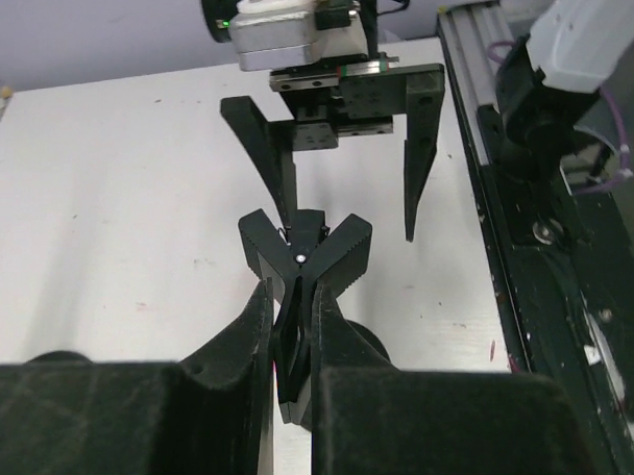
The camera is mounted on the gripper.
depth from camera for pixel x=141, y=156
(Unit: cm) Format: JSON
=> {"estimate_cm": 57.6}
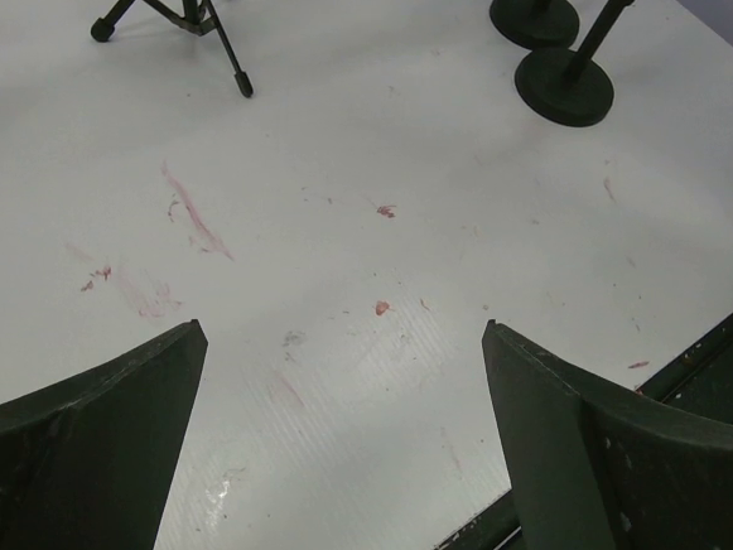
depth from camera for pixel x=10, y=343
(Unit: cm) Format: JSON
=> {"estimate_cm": 33.3}
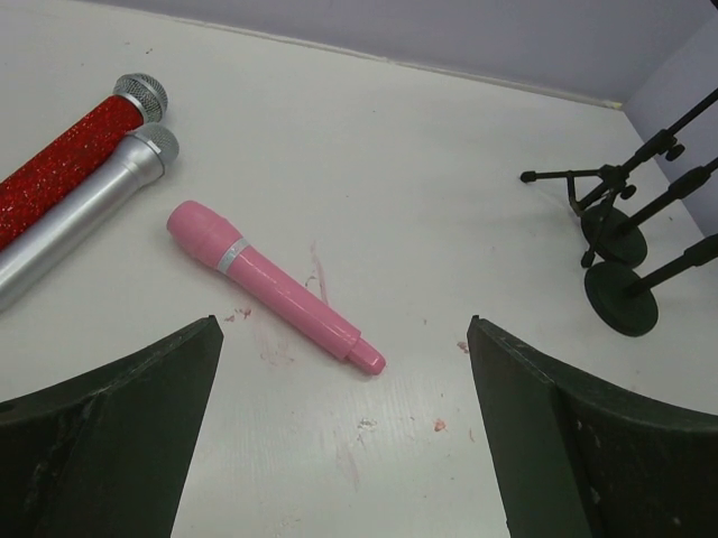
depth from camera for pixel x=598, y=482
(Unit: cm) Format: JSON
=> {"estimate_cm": 6.8}
